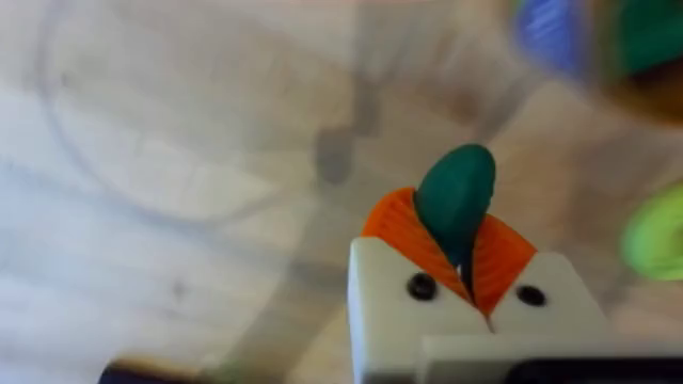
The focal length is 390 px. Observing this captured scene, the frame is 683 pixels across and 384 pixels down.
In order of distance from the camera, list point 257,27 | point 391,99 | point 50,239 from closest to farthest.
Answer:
point 257,27 → point 391,99 → point 50,239

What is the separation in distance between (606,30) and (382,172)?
150mm

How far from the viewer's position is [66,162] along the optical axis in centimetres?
25.9

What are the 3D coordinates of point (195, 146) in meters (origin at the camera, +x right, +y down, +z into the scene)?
(-0.096, -0.033, 0.262)

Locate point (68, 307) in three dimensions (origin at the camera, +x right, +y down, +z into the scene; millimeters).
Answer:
(-213, 88, 306)

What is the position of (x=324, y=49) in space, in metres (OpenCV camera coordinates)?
(-0.008, -0.090, 0.239)

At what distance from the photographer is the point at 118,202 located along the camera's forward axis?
274mm

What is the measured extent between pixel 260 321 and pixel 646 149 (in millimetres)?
332

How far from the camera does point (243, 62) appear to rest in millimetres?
239

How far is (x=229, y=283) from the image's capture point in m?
0.312

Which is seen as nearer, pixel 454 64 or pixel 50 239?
pixel 454 64

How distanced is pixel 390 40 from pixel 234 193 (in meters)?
0.148

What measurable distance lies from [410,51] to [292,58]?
73mm

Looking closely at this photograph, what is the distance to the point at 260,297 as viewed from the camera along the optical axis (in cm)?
32.1

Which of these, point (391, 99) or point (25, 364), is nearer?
point (391, 99)

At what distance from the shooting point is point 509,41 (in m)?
0.245

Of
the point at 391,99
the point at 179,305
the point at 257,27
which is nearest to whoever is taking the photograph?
the point at 257,27

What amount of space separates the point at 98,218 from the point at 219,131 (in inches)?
4.38

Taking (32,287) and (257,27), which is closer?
(257,27)

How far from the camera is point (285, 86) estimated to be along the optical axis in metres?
0.248

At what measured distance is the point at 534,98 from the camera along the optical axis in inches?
10.44

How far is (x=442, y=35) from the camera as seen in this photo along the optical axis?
0.240 m

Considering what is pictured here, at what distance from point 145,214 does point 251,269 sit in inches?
3.45
